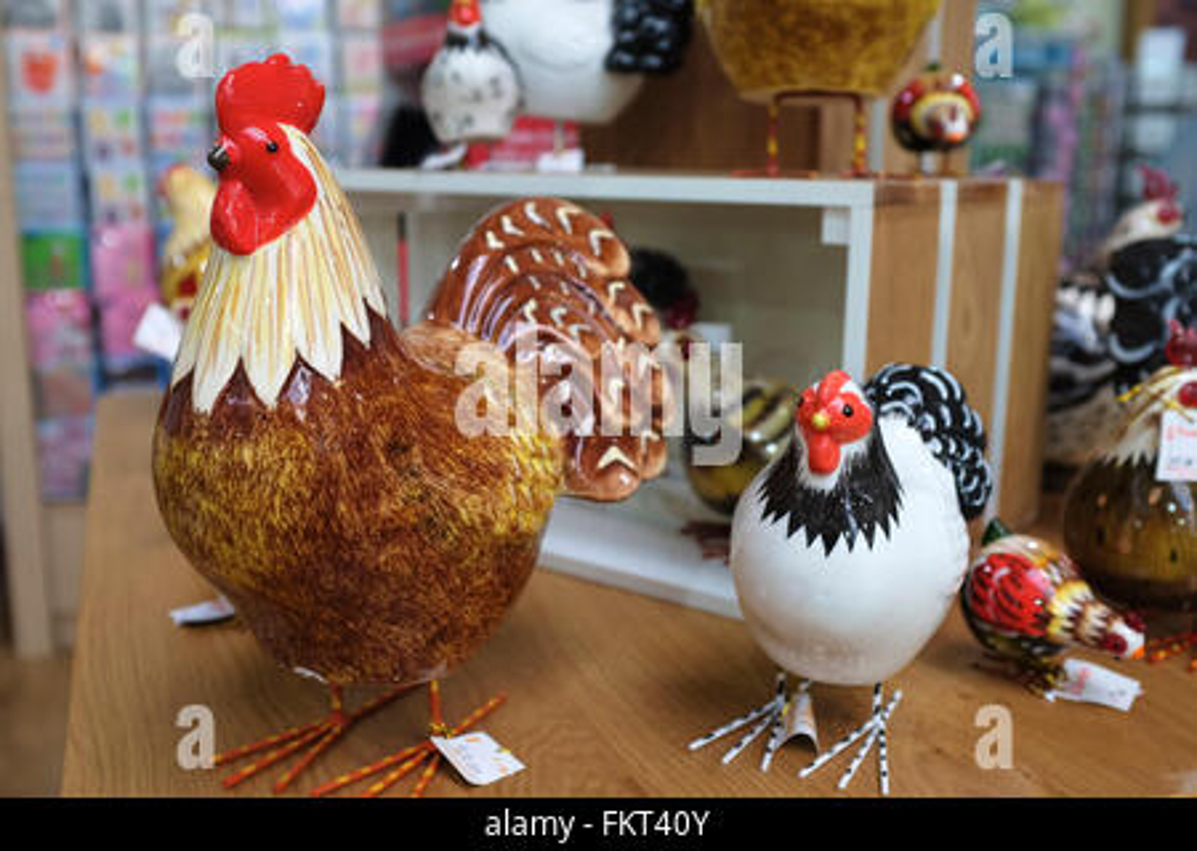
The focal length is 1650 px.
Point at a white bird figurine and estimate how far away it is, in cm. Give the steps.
Pixel: (860, 541)
Edges: (764, 764), (913, 370)
Size in pixels = √((913 - 764)² + (764 - 370)²) = 421 px
Real size ≈ 18.3 cm
Distance = focal length · real size / size in pixels = 1650 · 18.3 / 421 = 71.7 cm
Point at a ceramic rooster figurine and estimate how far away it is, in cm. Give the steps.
Pixel: (373, 418)
Edges: (304, 67), (389, 780)
Size in pixels = √((389 - 304)² + (780 - 67)²) = 718 px
Real size ≈ 29.6 cm
Distance = focal length · real size / size in pixels = 1650 · 29.6 / 718 = 68.0 cm
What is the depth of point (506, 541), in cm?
70.7
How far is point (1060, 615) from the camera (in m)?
0.777
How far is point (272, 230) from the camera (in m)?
0.669
